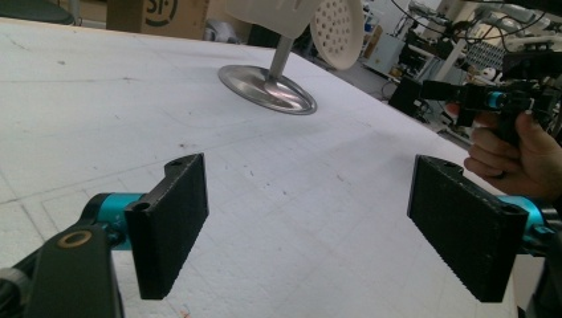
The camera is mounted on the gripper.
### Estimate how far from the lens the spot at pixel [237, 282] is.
Judging by eye, the spot at pixel [237, 282] is 150 millimetres from the camera.

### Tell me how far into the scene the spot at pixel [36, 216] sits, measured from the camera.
The spot at pixel [36, 216] appears at a camera distance of 139 millimetres.

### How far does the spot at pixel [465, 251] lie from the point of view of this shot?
The distance between the lens and the spot at pixel [465, 251] is 75 millimetres.

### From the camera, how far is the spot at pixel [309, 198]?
The distance from the camera to the spot at pixel [309, 198] is 235 millimetres.

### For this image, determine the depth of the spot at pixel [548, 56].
The camera is separated from the spot at pixel [548, 56] by 298 millimetres.

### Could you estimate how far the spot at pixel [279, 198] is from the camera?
The distance between the camera and the spot at pixel [279, 198] comes out to 220 millimetres.

